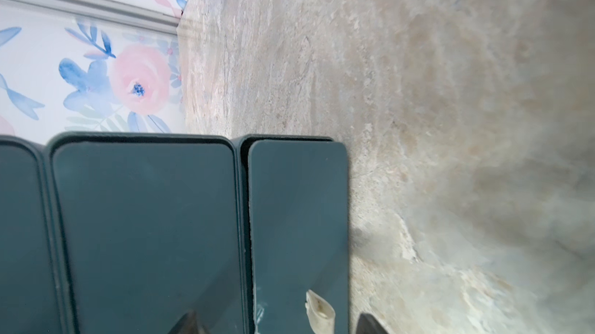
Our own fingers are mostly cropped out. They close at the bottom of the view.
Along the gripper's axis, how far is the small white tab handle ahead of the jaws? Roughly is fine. Still 0.03 m.
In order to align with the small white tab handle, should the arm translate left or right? Should be right.
